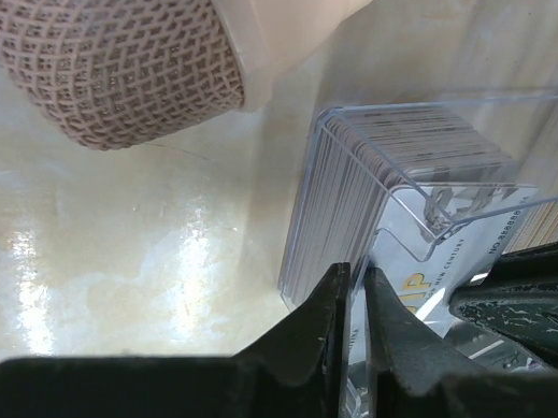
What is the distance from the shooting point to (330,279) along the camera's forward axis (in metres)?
0.12

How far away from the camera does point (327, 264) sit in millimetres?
160

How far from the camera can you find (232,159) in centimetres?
14.9

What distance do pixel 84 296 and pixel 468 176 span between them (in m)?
0.13

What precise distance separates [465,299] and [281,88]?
0.10m

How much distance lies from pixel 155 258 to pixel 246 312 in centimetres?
5.7

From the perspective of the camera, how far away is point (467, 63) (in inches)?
6.58

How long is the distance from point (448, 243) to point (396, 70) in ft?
0.20

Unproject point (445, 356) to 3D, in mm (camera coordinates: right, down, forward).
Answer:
(28, 25, 74)

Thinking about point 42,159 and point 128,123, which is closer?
point 128,123

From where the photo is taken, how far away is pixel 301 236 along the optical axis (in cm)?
17.4

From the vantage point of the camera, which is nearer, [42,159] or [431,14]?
[42,159]

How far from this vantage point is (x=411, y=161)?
13.2 cm

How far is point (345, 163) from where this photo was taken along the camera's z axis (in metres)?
0.14

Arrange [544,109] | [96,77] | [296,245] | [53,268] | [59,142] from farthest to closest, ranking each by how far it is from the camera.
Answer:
[544,109] → [296,245] → [53,268] → [59,142] → [96,77]

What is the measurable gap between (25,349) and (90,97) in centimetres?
12.0

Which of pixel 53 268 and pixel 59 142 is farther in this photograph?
pixel 53 268

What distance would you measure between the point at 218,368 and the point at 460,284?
0.487 feet

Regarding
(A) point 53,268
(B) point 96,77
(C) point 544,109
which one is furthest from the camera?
(C) point 544,109

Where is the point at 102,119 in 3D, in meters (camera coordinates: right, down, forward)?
(-0.026, -0.013, 0.075)

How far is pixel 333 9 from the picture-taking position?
8.5 centimetres

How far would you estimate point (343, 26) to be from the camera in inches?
5.35

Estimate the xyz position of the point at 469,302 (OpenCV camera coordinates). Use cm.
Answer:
(6.8, 3.4, 15.8)
